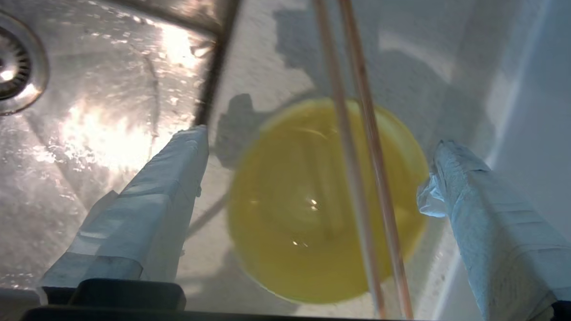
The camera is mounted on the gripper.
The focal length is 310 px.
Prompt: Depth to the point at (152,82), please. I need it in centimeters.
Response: Estimated at 40.2cm.

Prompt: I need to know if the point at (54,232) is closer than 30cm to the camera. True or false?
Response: False.

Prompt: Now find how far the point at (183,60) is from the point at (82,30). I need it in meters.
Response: Straight line: 0.122m.

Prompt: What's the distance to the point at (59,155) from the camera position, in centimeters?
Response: Roughly 38.6cm.

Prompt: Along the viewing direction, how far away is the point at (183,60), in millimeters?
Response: About 402mm.

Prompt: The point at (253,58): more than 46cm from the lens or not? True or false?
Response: False.

